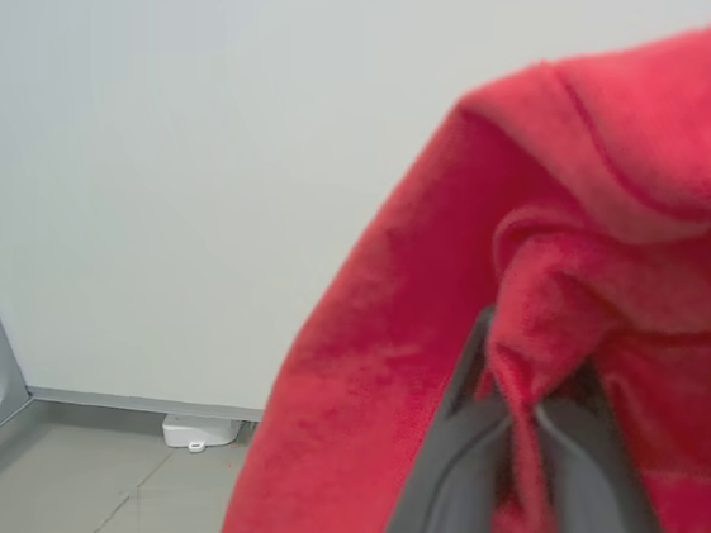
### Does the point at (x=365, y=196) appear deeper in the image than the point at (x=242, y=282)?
No.

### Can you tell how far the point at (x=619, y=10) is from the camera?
The point at (x=619, y=10) sits about 50.5 cm away.

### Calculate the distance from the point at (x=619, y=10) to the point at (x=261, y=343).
Just about 54.0 cm.

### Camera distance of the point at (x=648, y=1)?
The depth is 49.3 cm.

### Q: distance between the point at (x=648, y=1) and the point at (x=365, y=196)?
That's roughly 32.8 cm.

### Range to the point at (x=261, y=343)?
The point at (x=261, y=343) sits about 79.1 cm away.

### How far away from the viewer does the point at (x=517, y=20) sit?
The camera is 53.9 cm from the point at (x=517, y=20).

